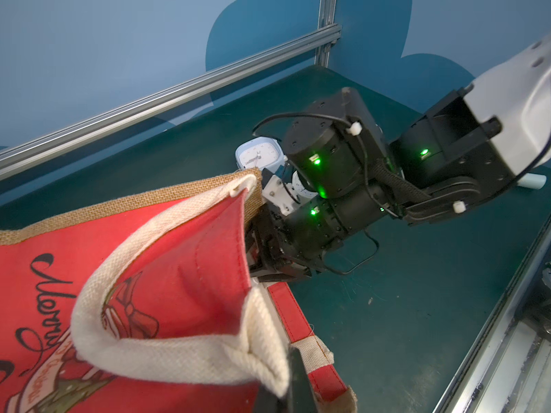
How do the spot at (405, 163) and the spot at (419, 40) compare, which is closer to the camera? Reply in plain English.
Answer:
Should be the spot at (405, 163).
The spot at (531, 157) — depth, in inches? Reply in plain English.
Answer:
Around 5.4 inches.
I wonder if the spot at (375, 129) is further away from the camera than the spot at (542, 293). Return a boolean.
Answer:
False
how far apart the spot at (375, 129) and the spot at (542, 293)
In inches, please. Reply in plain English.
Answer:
Around 15.5 inches, point to point.
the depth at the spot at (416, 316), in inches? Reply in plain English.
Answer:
Somewhere near 12.4 inches.
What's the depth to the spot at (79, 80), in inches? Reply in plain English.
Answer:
Looks like 18.5 inches.
